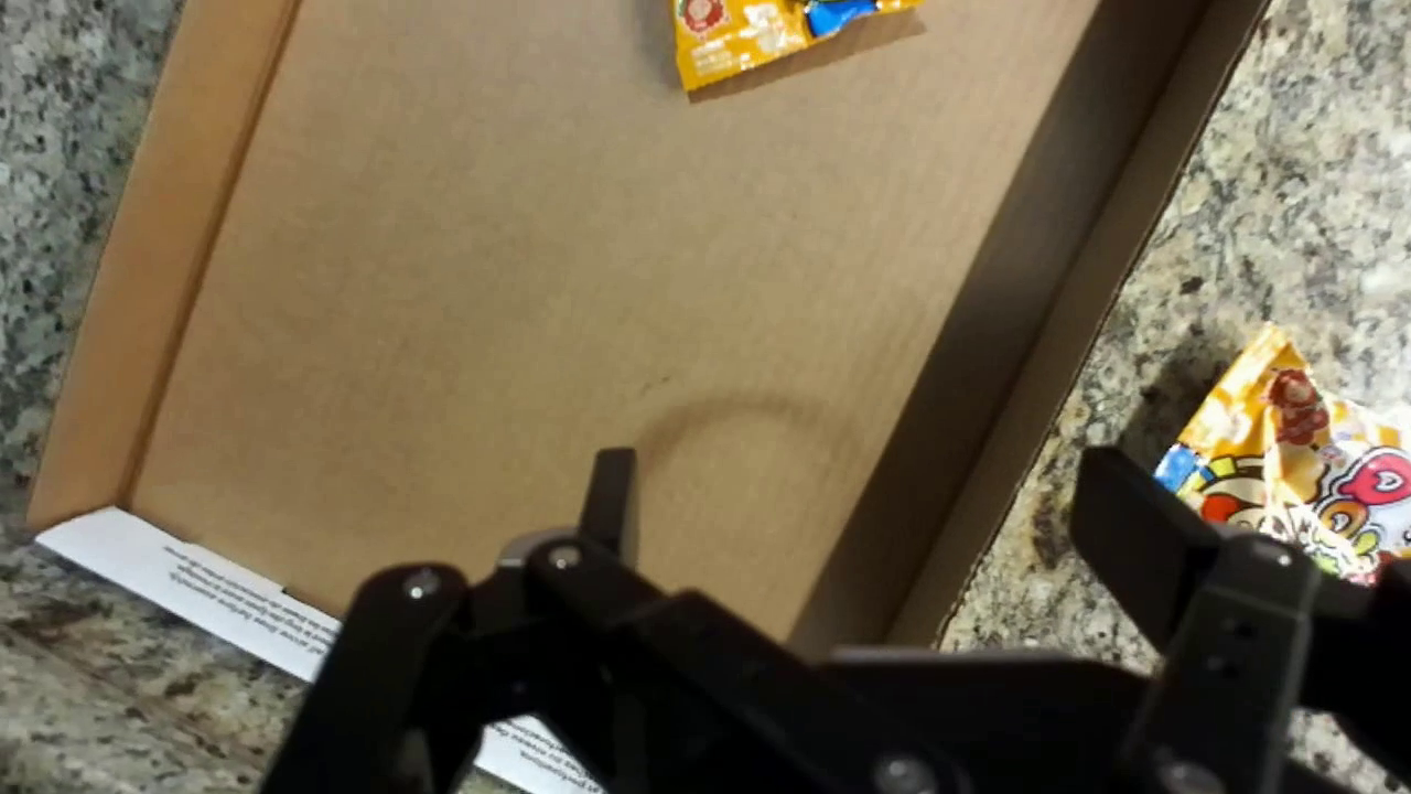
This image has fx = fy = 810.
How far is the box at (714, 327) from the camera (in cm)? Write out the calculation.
True span ≈ 36.0 cm
Edges: (83, 327), (1096, 327)
Span in pixels = 1096 - 83 = 1013 px
Distance from the camera = focal length * true span / span in pixels = 810 * 36.0 / 1013 = 28.8 cm
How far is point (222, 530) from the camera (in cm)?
33.8
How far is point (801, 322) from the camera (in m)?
0.304
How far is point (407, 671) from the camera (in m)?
0.091
